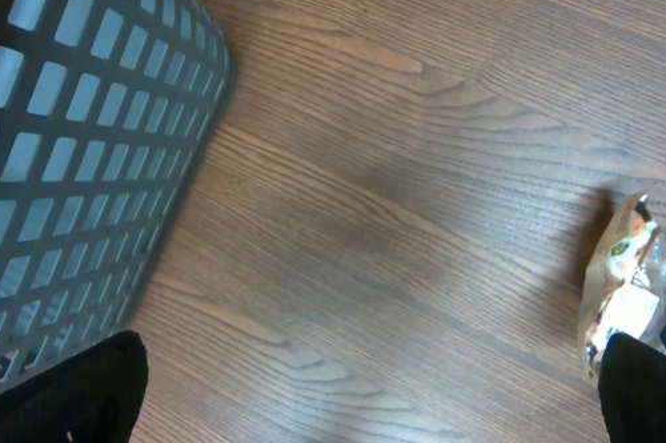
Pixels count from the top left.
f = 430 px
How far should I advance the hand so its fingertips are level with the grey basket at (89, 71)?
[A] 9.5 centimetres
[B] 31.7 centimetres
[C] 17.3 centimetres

[C]

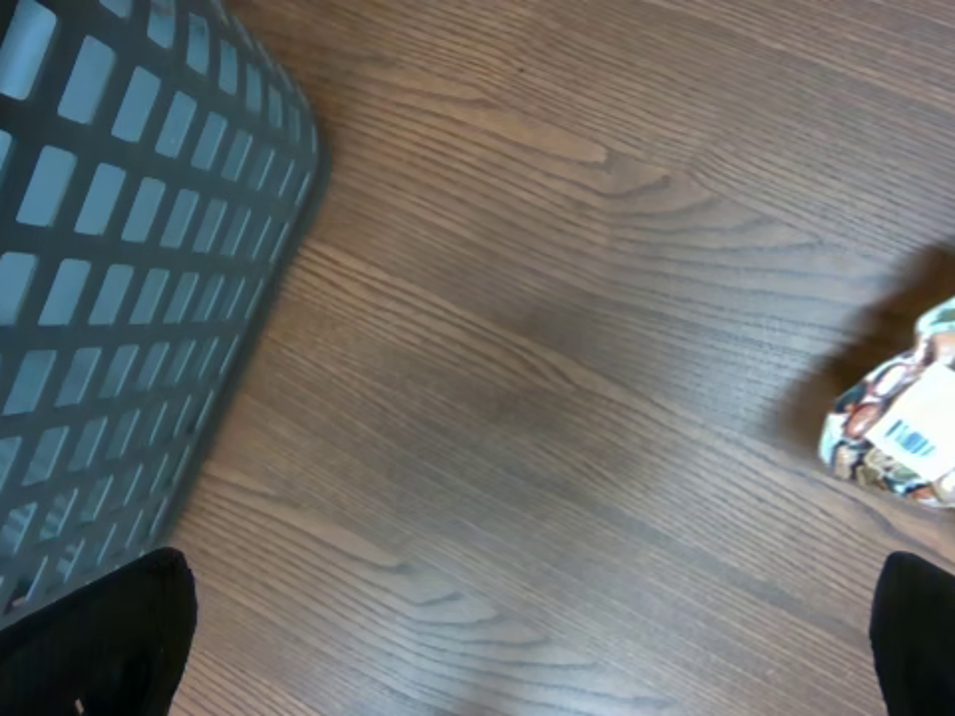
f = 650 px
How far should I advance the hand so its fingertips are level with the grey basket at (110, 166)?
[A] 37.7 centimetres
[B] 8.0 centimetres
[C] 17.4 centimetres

[C]

